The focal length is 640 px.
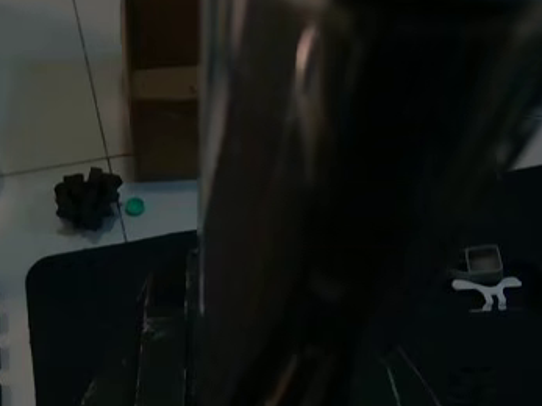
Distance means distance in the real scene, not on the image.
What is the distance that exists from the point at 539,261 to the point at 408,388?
3.229ft

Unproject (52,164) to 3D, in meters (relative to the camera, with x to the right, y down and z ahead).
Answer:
(-0.365, -0.063, 1.020)

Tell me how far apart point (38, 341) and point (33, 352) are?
0.016 metres

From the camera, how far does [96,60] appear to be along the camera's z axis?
3.939 feet

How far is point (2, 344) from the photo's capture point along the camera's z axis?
81.4 centimetres

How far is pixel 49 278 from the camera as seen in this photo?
34.50 inches

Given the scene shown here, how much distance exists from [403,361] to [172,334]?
2.7cm

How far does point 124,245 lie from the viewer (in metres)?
0.928

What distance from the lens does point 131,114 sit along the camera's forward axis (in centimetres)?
89.2

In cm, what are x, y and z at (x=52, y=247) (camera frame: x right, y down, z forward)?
(-32.8, 6.8, 91.8)

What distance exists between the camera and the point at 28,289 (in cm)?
86.3

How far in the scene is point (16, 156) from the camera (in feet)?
3.356

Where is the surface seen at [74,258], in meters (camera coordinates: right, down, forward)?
(-0.289, 0.083, 0.904)

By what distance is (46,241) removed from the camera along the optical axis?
0.922 metres

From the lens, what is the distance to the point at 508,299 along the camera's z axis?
934 millimetres
